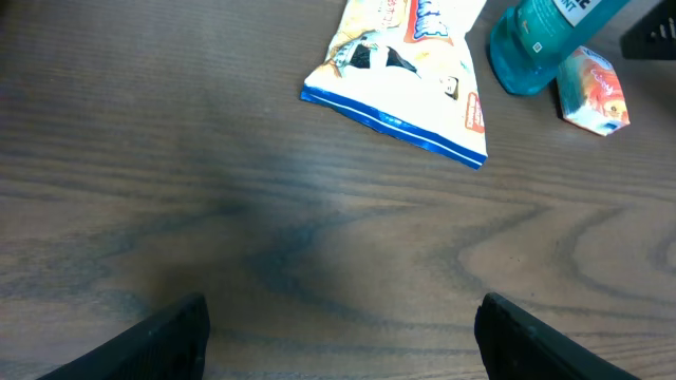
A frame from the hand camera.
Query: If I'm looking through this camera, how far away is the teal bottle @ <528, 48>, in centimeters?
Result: Around 27.3 cm
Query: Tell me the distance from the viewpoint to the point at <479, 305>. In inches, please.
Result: Around 8.3 in
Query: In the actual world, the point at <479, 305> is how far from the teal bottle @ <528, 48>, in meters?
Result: Around 0.206 m
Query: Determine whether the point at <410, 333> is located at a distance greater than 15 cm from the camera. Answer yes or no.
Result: Yes
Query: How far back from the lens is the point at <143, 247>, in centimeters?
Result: Around 17.2 cm
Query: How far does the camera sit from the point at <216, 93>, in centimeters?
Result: Around 21.7 cm
